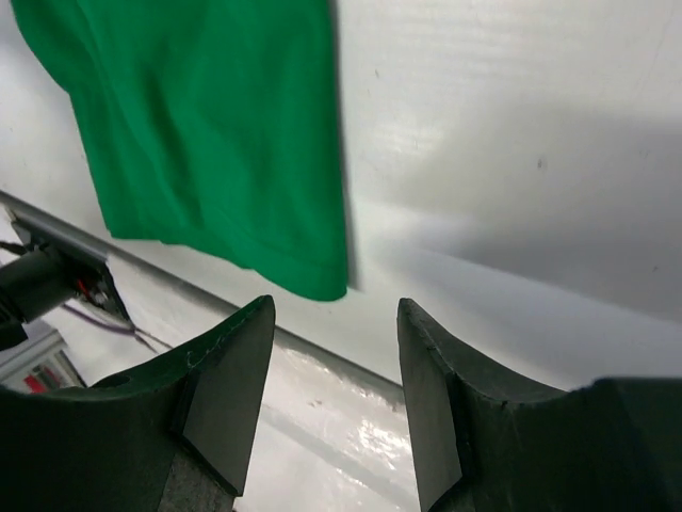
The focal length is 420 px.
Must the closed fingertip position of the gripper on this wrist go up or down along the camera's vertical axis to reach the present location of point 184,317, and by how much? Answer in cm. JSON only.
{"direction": "down", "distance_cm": 3.3}

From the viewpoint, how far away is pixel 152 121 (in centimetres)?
18.7

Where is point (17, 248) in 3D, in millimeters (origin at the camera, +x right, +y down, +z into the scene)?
(-388, -6, 481)

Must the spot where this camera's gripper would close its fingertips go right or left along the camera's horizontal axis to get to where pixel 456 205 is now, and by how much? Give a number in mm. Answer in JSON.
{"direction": "right", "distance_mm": 43}

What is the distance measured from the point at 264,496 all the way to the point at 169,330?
27.6 cm

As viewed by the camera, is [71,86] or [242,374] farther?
[71,86]

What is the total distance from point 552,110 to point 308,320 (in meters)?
0.17

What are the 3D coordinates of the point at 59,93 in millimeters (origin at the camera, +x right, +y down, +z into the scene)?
(-189, -104, 268)

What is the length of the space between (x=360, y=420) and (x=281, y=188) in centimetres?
15.5

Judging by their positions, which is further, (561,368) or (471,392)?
(561,368)

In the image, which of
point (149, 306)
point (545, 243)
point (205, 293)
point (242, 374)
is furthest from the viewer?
point (149, 306)

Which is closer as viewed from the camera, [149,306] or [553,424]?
[553,424]

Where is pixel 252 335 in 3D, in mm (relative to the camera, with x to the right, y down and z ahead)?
(-28, 23, 118)

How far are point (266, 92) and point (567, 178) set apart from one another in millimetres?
111

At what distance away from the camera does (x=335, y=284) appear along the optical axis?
192 mm

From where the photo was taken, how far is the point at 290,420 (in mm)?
325

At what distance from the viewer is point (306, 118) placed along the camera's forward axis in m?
0.16

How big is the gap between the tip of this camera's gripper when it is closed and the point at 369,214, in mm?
44

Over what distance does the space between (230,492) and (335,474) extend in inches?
10.45

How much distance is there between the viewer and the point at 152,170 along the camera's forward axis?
242mm

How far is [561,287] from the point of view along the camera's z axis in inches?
5.50

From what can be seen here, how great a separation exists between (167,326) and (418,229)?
11.67 inches

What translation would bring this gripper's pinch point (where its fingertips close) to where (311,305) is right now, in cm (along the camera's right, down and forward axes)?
(-1.6, 1.0, 8.2)

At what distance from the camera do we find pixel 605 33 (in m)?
0.10

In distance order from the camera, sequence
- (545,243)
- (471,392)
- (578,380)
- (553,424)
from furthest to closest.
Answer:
(578,380), (545,243), (471,392), (553,424)

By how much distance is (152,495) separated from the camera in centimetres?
6.6

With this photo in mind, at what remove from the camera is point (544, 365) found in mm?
161
